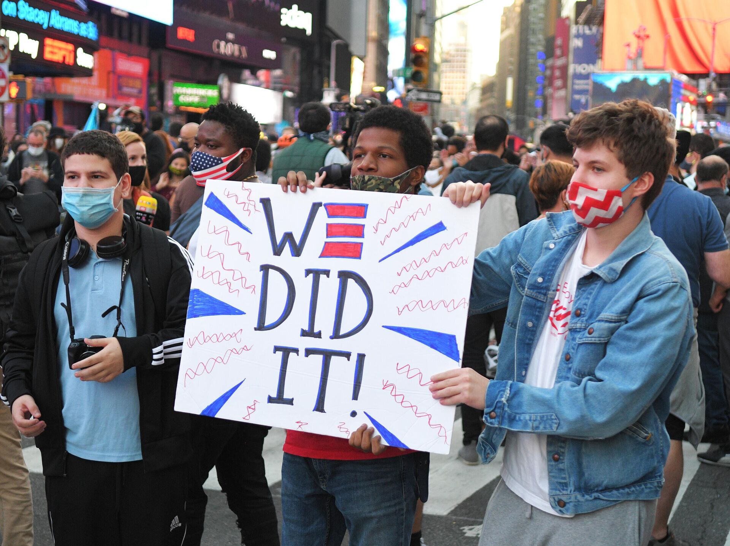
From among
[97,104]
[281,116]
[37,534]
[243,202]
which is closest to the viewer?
[243,202]

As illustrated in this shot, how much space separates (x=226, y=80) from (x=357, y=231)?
35.9 m

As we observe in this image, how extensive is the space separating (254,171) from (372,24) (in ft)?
232

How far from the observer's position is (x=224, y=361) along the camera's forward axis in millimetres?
2584

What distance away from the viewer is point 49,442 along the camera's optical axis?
2881mm

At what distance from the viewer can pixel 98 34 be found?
24984 mm

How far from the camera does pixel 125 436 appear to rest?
2.87 meters

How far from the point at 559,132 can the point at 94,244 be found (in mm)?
4088

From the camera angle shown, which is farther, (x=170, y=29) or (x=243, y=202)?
(x=170, y=29)

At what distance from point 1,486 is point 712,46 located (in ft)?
174

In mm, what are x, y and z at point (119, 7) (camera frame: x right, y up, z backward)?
(-7817, 8452, -25594)

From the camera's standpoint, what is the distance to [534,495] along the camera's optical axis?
2322 mm

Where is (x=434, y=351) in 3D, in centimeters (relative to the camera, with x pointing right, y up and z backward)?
(21, -23, -241)

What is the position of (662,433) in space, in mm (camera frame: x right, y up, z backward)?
(846, -458, -2291)

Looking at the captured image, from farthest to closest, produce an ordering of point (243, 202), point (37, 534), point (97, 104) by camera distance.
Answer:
point (97, 104)
point (37, 534)
point (243, 202)

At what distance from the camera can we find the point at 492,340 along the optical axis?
8.70 metres

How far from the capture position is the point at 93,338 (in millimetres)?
2787

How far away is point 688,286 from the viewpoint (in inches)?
85.6

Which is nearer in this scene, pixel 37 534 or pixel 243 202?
pixel 243 202

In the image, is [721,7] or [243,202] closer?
[243,202]

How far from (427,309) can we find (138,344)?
1.05 metres

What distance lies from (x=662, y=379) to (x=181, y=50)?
3335cm

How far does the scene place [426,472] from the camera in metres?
2.73
